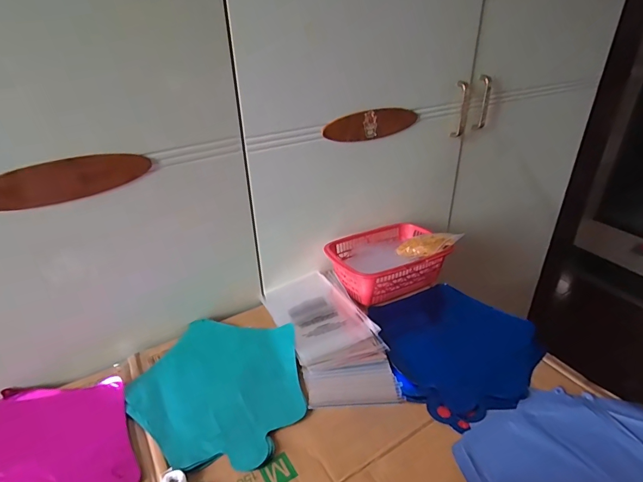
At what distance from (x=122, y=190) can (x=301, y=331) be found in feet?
1.296

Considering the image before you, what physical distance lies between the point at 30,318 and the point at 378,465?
0.506 metres

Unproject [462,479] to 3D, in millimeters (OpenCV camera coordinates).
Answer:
(150, 253, 411)

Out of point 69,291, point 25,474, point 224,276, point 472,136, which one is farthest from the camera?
point 472,136

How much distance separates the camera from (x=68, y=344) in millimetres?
571

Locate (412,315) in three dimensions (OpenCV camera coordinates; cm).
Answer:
(15.1, 12.3, 64.4)

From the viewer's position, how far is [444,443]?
1.457ft

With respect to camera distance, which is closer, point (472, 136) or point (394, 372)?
point (394, 372)

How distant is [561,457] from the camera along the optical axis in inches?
17.07

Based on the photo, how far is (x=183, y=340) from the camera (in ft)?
2.020

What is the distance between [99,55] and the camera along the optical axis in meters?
0.671

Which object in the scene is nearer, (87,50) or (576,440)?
(576,440)

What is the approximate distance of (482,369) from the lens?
540mm

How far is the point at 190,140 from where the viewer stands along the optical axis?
2.505 ft

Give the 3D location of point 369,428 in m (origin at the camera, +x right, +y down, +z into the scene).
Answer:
(0.057, 0.223, 0.462)

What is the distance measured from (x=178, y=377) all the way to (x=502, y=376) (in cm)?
44.4

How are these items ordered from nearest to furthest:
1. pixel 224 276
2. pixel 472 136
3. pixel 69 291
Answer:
pixel 69 291
pixel 224 276
pixel 472 136

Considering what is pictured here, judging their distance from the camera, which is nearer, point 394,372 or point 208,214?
point 394,372

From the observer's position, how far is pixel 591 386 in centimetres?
51.8

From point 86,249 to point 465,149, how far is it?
75.1 cm

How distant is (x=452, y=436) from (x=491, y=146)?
122.7 cm

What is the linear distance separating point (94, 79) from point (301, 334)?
0.569 metres

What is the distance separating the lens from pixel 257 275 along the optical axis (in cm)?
71.7
